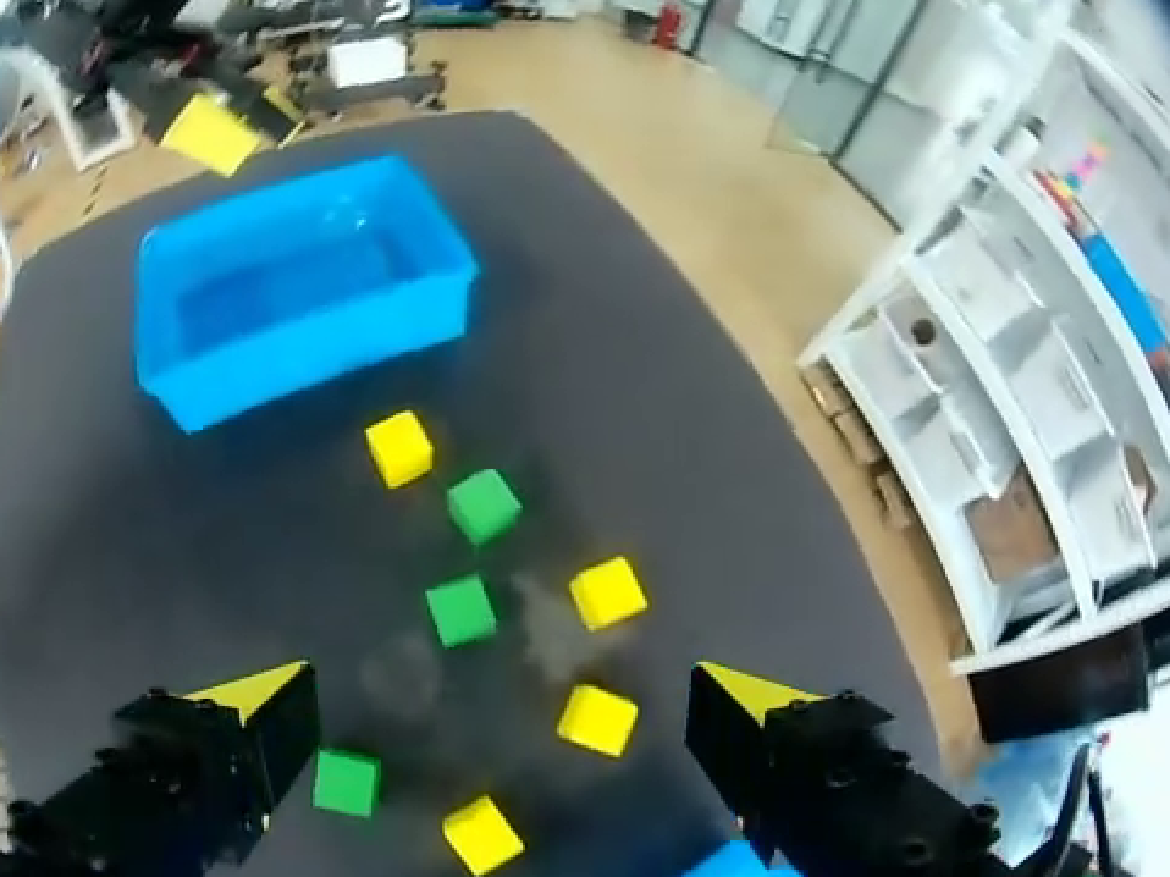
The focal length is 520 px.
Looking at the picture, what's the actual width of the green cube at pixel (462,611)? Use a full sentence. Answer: From the image, the width of the green cube at pixel (462,611) is estimated at 3.2 cm.
